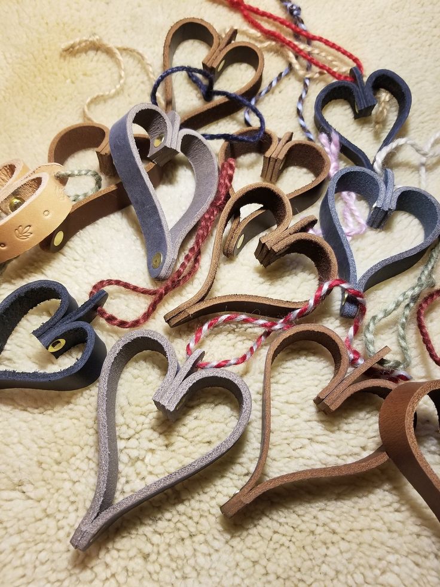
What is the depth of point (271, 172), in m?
0.280
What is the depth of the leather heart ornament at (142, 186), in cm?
26.0
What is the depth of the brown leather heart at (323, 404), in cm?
21.4
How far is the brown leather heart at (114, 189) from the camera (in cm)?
27.5
